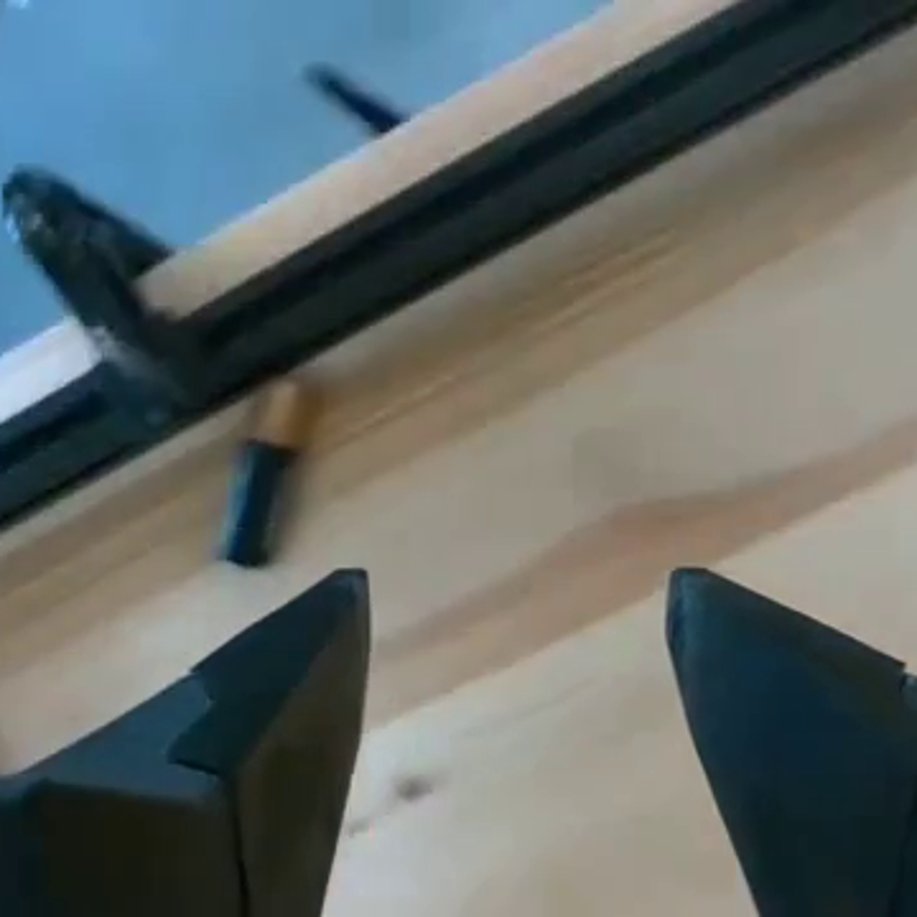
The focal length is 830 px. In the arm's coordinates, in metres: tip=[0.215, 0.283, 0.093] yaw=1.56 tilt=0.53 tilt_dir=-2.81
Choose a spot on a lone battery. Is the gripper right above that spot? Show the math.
Lone battery: at (255, 480)
Going straight down, the gripper lands at: (574, 600)
Offset right in the picture ≈ -0.081 m
Offset up in the picture ≈ 0.031 m
Picture right, in the arm's axes = (cos(yaw), sin(yaw)) = (cos(1.56), sin(1.56)) = (0.011, 1.000)
Picture up, in the arm's axes = (-sin(yaw), cos(yaw)) = (-1.000, 0.011)
Move = offset right × picture right + offset up × picture up = -0.081 × (0.011, 1.000) + 0.031 × (-1.000, 0.011) = (-0.032, -0.081) m
Goal = tip + move = (0.215, 0.283) + (-0.032, -0.081) = (0.183, 0.202) m
Distance to move = √((-0.032)² + (-0.081)²) = 0.087 m
Lined up (within 0.02 m)? 0.087 ≥ 0.02, so no
